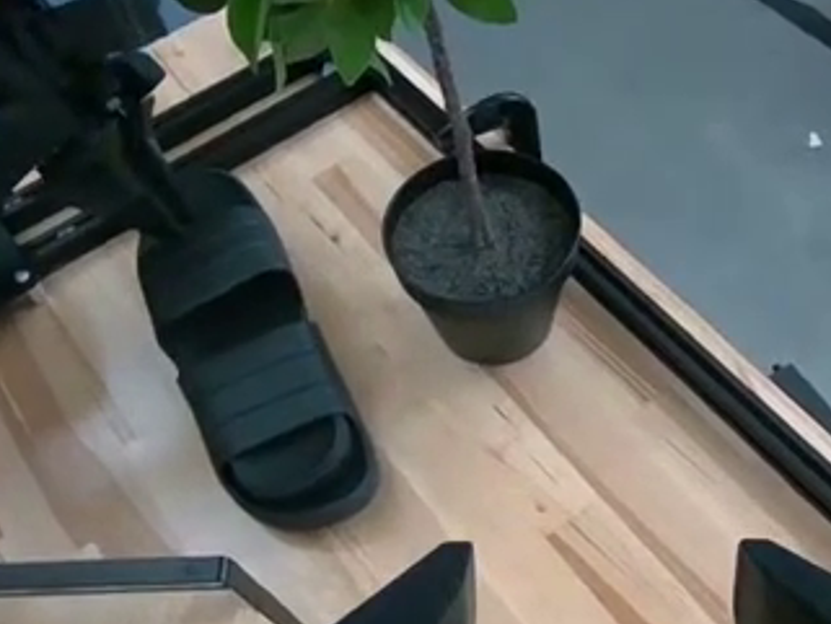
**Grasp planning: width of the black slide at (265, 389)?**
9.1 centimeters

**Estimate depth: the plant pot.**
51.4 centimeters

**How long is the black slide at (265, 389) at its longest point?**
20.6 centimeters

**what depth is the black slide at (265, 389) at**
51.3 centimeters

